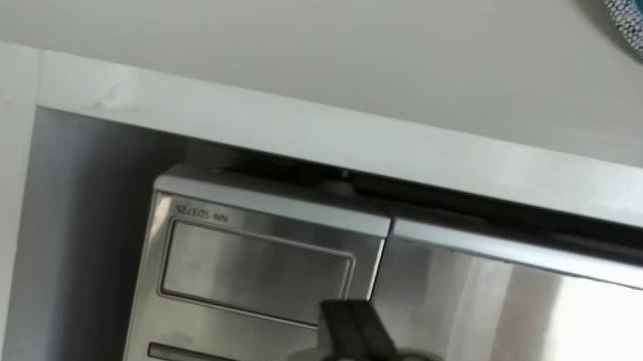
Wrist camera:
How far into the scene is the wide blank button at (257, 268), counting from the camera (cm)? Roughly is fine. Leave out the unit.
21
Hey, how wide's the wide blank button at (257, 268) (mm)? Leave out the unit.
28
